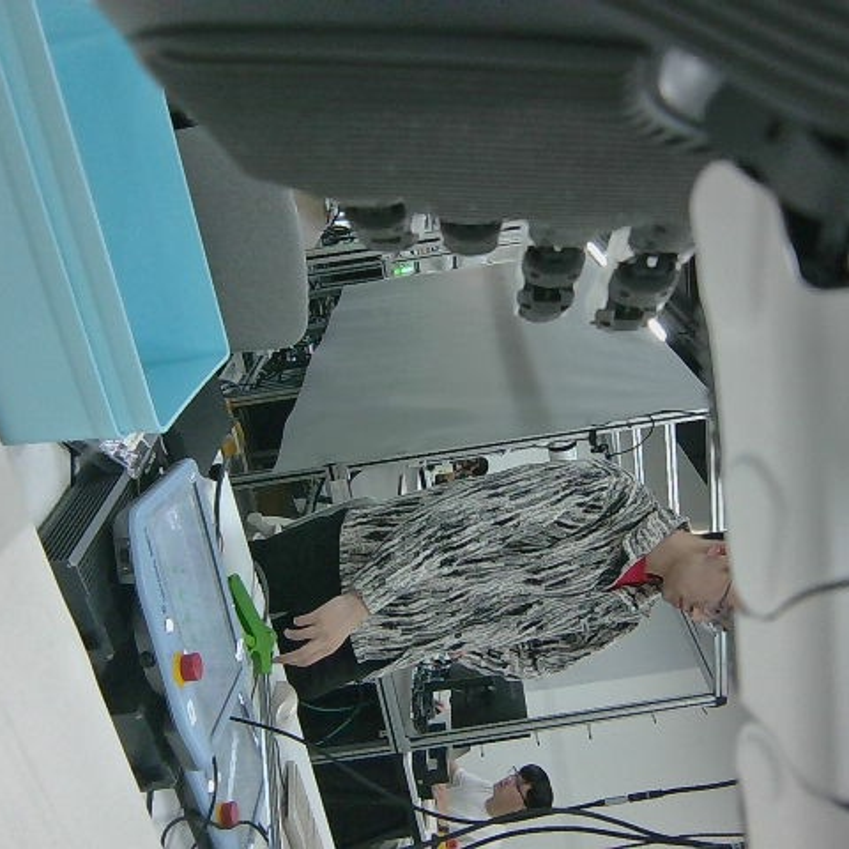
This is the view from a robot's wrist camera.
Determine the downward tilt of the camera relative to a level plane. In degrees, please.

6°

